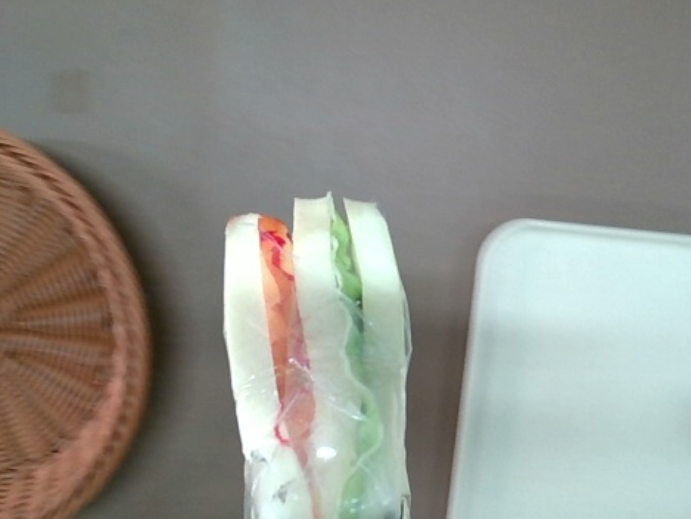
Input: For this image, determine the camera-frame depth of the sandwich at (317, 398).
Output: Its depth is about 13.2 centimeters.
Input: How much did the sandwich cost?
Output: Can't tell from the photo.
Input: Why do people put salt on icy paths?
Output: Salt lowers the freezing point of water, which helps the ice melt.
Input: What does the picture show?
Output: A sandwich in clear wrapping sits between a round wicker basket and a white tray on a grey surface.
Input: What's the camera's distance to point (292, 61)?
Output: 40.2 centimeters from the camera.
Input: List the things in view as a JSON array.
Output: ["wicker basket", "wrapped sandwich", "white tray"]
